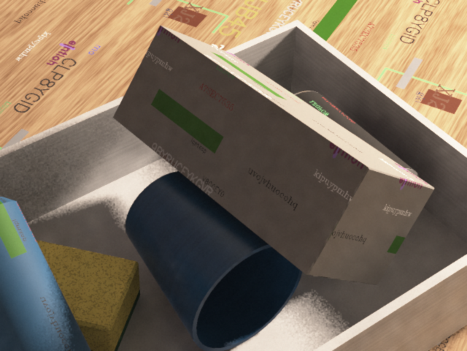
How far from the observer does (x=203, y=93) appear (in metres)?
0.672

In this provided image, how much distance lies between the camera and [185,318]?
0.642 meters

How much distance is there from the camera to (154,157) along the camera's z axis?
0.806 metres

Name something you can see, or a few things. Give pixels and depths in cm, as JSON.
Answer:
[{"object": "cup", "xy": [201, 256], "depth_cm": 63.6}]

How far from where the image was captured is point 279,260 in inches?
27.10

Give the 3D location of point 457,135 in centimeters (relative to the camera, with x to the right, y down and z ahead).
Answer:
(18.3, -3.2, 84.5)

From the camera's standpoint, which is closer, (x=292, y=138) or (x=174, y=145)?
(x=292, y=138)

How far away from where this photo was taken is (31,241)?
0.610 m

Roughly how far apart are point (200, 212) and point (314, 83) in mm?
217

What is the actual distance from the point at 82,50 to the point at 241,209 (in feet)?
1.096

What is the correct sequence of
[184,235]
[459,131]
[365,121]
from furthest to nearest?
[459,131] > [365,121] > [184,235]

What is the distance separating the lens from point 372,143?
725mm

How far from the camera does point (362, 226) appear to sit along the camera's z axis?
0.612 m

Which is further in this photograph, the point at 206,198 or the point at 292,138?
the point at 206,198

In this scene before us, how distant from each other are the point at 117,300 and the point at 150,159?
0.549ft

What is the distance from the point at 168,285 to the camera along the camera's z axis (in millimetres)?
655

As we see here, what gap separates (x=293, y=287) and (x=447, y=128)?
0.241 metres

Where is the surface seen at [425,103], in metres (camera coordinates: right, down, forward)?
(0.162, -0.060, 0.873)
